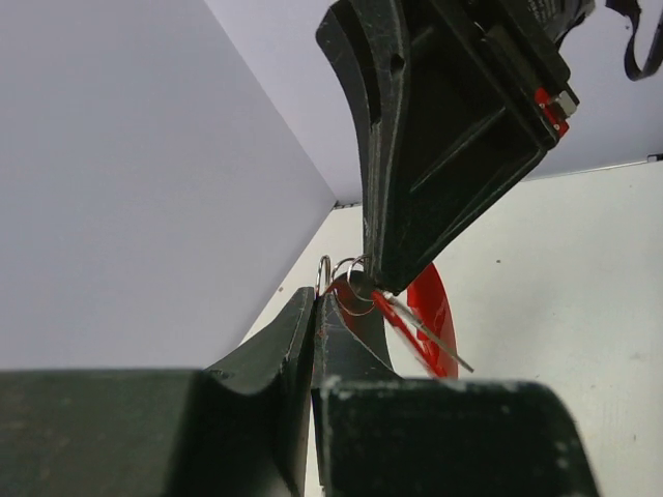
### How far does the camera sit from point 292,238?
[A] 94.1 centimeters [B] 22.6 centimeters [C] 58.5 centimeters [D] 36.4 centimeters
[A]

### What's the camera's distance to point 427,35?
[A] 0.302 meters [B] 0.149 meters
[B]

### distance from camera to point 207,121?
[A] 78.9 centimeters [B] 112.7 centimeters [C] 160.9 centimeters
[A]

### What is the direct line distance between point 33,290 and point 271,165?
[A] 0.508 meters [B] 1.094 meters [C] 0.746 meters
[A]

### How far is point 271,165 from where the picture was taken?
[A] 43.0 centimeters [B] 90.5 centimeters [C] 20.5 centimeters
[B]

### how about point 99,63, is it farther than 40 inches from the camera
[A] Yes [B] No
[B]

